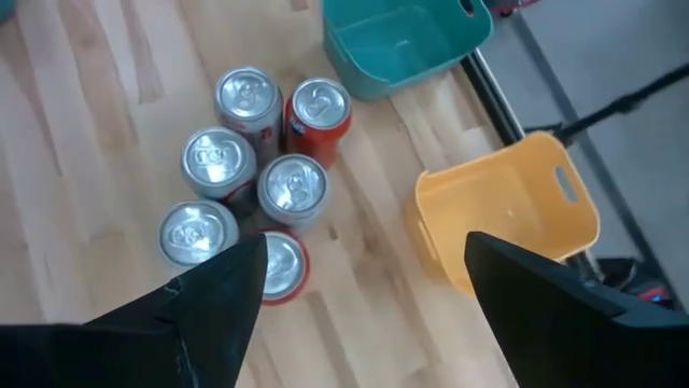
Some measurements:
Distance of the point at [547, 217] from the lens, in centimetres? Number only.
45.4
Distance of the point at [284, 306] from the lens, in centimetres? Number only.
39.2
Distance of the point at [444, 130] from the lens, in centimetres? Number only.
48.5
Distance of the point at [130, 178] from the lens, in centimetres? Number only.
39.7
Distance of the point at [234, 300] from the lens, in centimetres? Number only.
8.0
